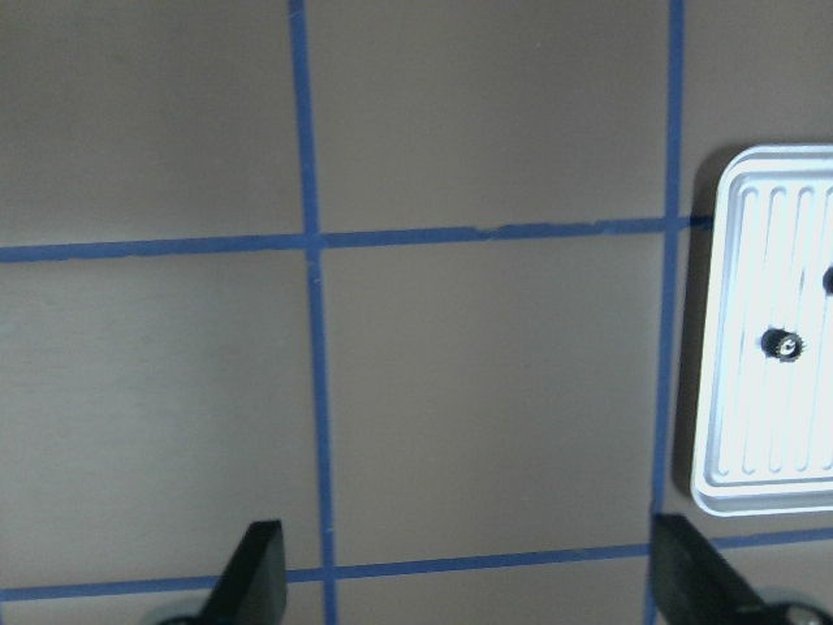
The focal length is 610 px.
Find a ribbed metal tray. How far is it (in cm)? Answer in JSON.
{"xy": [764, 404], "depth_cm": 43.5}
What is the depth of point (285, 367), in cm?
41.0
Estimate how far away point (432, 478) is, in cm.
43.2
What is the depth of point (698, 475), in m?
0.440
